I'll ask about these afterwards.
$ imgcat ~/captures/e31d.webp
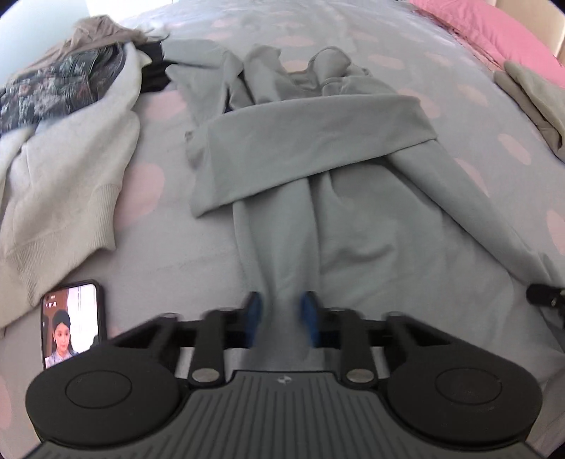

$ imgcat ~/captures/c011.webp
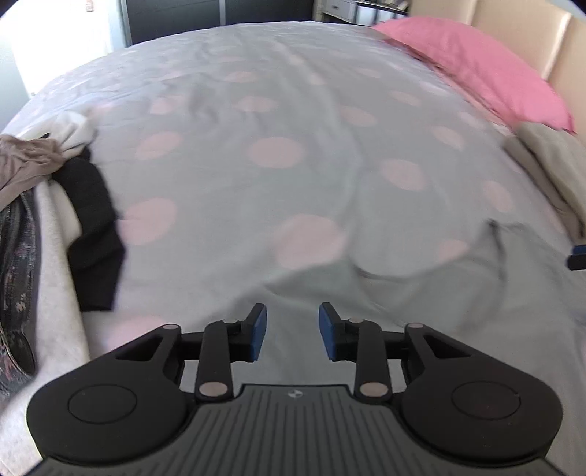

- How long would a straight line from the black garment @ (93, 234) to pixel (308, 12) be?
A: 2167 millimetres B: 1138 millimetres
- A
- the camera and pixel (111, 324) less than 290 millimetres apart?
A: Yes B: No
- A
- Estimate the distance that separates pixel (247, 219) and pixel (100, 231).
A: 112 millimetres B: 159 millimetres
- B
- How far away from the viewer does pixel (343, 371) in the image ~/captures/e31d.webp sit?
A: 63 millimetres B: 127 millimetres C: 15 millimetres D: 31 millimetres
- A
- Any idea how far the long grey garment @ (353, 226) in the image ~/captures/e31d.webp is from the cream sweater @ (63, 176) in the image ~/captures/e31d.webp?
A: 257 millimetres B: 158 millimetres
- A
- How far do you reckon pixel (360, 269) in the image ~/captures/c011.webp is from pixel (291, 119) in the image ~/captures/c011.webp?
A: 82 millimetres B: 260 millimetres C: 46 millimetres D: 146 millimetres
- B
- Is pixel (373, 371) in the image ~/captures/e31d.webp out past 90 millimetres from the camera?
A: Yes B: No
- B
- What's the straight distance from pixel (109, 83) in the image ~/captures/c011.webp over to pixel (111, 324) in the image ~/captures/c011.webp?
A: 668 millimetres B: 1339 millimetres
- A
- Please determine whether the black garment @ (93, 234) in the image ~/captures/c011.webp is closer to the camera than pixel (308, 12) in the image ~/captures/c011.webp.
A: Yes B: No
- A
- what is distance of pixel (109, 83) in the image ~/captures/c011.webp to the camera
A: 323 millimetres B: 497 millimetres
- B
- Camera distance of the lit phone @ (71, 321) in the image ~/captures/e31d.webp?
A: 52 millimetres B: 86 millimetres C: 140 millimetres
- C
